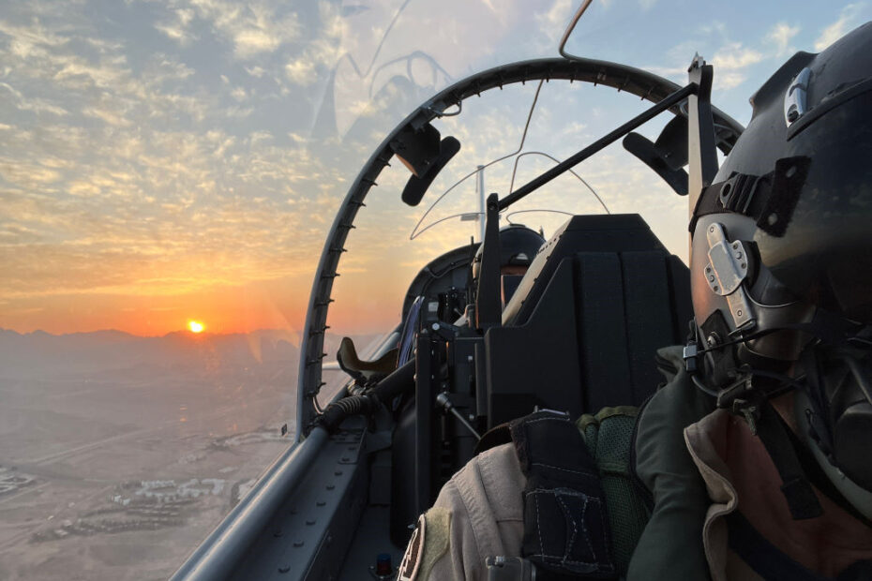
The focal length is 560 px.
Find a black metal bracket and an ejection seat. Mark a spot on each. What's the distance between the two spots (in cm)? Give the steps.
Black metal bracket: pixel (603, 143), depth ≈ 125.9 cm
Ejection seat: pixel (586, 320), depth ≈ 124.2 cm
Difference in the image plane ≈ 40.3 cm
Depth difference = 125.9 - 124.2 = 1.7 cm
Distance = √(difference in the image plane² + depth difference²) = √(40.3² + 1.7²) = 40.3 cm
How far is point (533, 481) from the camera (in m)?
0.76
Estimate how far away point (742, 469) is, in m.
0.72
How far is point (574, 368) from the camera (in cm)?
122.6
